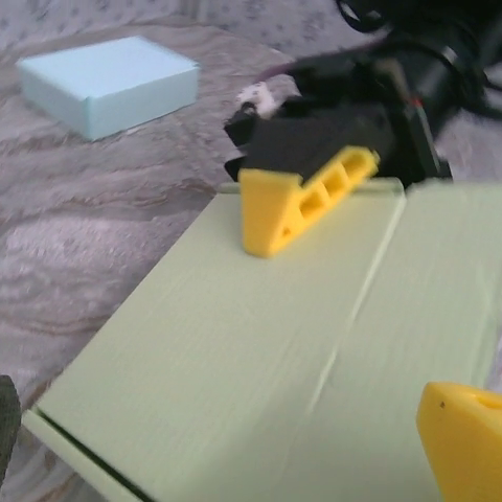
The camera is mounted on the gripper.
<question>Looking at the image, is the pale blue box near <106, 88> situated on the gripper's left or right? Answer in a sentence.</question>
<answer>To reach the pale blue box near <106, 88>, the hand has to go left.</answer>
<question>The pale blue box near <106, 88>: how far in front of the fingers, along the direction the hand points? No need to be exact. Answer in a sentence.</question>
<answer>Along where the gripper points, the separation between its tips and the pale blue box near <106, 88> is 0.33 m.</answer>
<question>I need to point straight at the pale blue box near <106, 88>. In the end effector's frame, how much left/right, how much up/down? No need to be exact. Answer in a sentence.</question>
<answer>The in-plane displacement from the gripper axis to the pale blue box near <106, 88> amounts to 0.10 m left and 0.05 m up.</answer>
